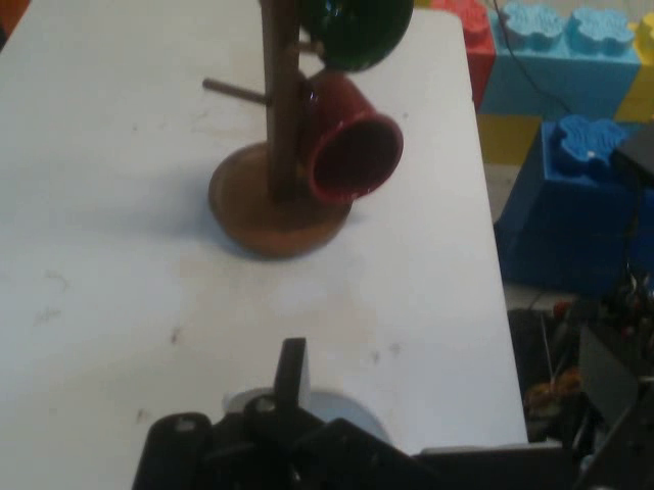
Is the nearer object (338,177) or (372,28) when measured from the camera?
(372,28)

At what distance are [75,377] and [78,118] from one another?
315mm

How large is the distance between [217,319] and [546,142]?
0.74 meters

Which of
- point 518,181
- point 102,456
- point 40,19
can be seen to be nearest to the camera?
point 102,456

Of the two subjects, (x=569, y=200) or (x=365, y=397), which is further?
(x=569, y=200)

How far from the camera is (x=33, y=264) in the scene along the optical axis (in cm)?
56.5

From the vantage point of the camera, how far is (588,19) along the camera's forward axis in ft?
4.07

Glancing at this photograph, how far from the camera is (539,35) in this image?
1202 millimetres

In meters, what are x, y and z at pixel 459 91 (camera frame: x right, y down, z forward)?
(0.160, -0.186, 0.756)

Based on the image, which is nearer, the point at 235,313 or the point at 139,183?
the point at 235,313

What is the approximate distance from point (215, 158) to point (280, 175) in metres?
0.12

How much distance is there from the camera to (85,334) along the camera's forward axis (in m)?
0.53

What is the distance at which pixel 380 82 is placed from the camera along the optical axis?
76.0cm

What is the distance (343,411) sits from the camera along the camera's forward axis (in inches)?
18.93

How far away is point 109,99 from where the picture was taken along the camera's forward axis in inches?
27.92

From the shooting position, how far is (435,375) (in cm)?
52.0

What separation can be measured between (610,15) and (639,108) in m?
0.20

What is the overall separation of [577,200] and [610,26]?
43.4 centimetres

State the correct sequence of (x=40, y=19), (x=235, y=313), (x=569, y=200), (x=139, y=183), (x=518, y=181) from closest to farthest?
(x=235, y=313), (x=139, y=183), (x=40, y=19), (x=569, y=200), (x=518, y=181)

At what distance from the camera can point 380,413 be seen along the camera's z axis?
0.50 metres

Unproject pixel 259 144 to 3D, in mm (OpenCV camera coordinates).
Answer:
(-73, -105, 651)

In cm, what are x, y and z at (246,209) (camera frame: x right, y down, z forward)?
(-8.0, -3.4, 60.3)

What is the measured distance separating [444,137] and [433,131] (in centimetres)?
1.4
